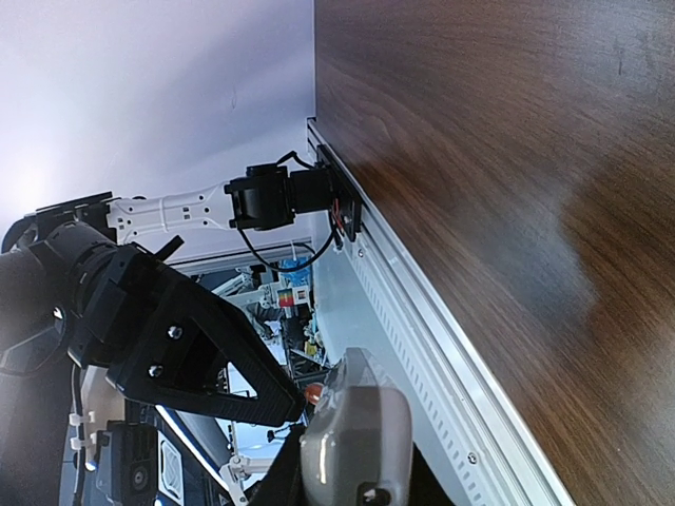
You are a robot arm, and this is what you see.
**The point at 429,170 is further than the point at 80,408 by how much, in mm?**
The gap is 112 mm.

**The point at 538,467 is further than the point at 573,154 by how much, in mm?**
The gap is 38 mm.

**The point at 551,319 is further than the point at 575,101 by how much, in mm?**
The gap is 38 mm.

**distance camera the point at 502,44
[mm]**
Around 152 mm.

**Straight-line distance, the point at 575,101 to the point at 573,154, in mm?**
Straight line: 23 mm.

